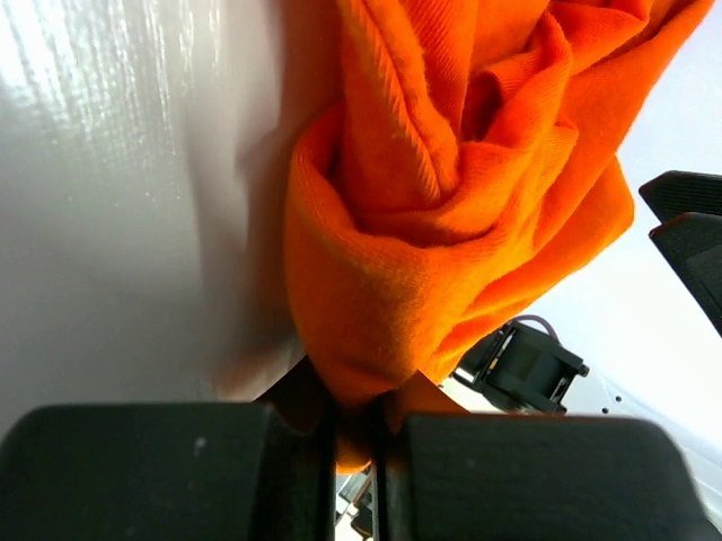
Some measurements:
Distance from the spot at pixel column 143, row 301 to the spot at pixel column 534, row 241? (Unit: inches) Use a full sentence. The spot at pixel column 143, row 301 lies at a distance from the spot at pixel column 534, row 241 of about 4.2 inches.
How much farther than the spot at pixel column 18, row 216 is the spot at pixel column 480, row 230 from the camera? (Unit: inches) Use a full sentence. The additional distance from the camera to the spot at pixel column 480, row 230, beyond the spot at pixel column 18, row 216, is 1.9 inches.
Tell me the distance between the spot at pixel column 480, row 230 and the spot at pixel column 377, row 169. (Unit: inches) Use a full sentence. The vector from the spot at pixel column 480, row 230 to the spot at pixel column 377, row 169 has a length of 1.0 inches.
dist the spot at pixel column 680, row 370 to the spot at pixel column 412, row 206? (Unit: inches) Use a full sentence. As the crow flies, the spot at pixel column 680, row 370 to the spot at pixel column 412, row 206 is 29.9 inches.
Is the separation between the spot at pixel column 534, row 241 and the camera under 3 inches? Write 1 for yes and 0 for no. 0
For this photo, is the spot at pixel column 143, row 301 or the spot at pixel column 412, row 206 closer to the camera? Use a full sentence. Between the spot at pixel column 143, row 301 and the spot at pixel column 412, row 206, the one more in the foreground is the spot at pixel column 143, row 301.
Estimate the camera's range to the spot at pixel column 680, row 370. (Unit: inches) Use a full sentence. The distance between the lens and the spot at pixel column 680, row 370 is 25.9 inches.
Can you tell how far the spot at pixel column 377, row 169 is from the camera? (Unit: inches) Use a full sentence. The spot at pixel column 377, row 169 has a depth from the camera of 3.2 inches.
